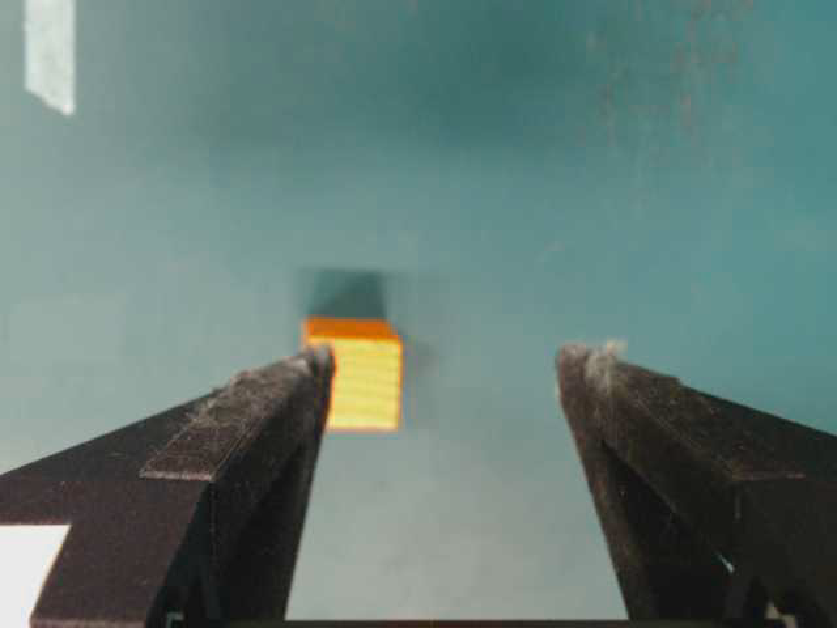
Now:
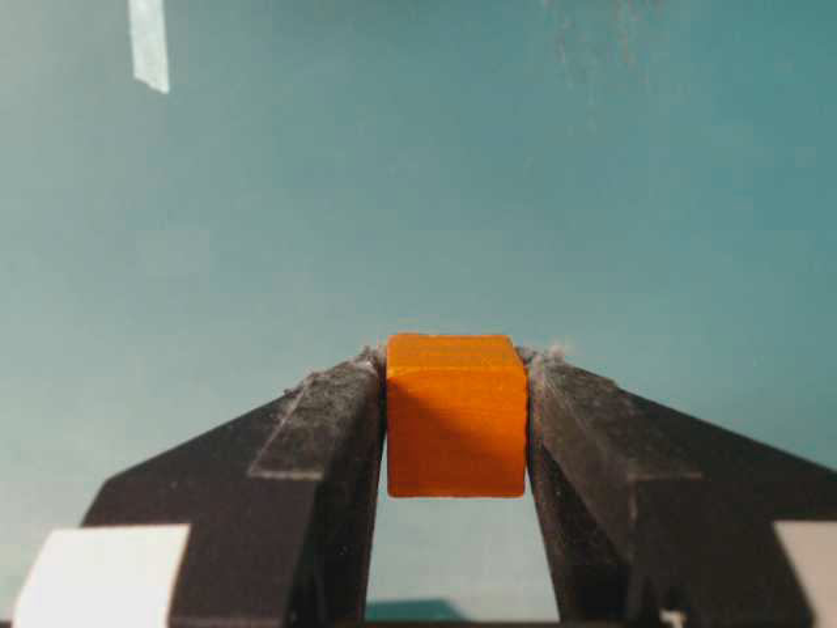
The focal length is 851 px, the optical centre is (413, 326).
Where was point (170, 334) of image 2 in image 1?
hidden
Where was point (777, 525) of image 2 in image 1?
on the gripper
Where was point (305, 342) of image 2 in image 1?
hidden
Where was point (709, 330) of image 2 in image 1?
hidden
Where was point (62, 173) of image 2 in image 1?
out of view
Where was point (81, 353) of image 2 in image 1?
out of view
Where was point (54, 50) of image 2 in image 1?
out of view
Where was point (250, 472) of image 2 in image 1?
on the gripper
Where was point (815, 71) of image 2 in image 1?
out of view
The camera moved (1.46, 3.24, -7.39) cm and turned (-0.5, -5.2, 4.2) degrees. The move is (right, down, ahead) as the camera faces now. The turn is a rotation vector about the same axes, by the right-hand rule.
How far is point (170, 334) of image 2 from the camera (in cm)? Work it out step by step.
In image 1: hidden, so can't triangulate
Depth by eye ≈ 33.2 cm
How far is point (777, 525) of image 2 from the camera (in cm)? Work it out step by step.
In image 1: it moves with the camera, so can't triangulate
Depth by eye ≈ 7.9 cm
